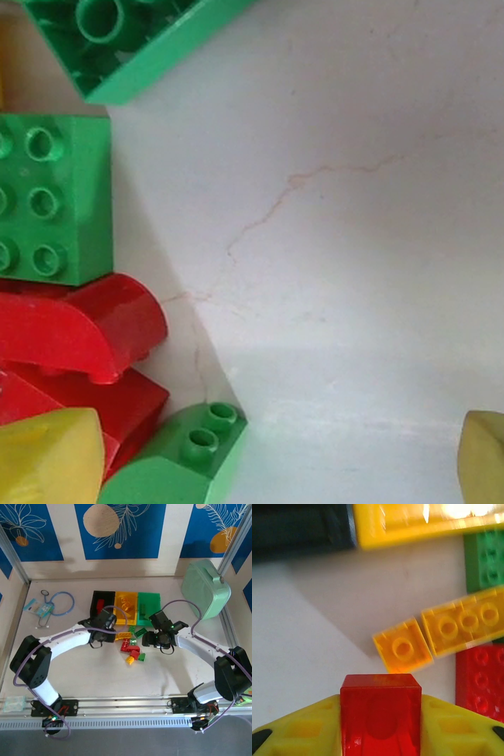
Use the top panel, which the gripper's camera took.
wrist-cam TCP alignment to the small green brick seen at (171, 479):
Left: 2.9 cm and down: 4.9 cm
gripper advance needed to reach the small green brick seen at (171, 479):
3.2 cm
